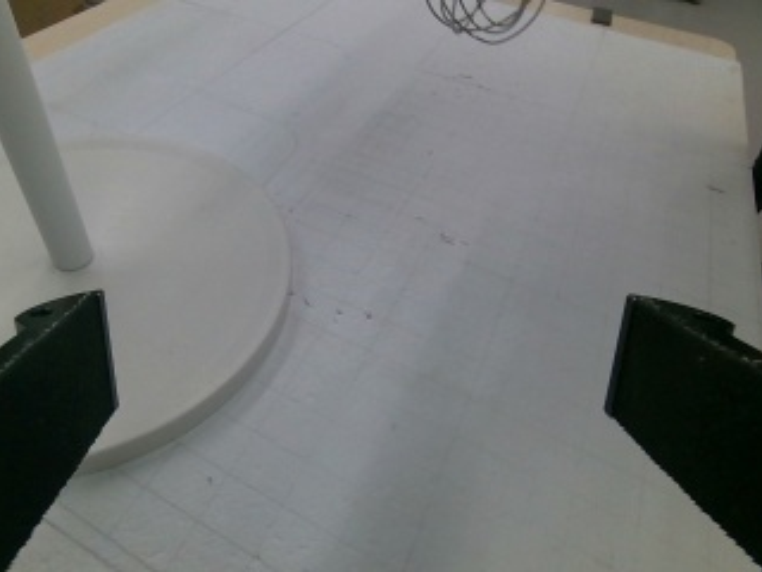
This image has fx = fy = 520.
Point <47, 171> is 6.4 cm above the table.
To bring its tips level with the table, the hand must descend 10.7 cm.
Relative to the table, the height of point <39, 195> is 5.4 cm.
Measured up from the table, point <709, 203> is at 0.0 cm.
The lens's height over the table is 19.6 cm.
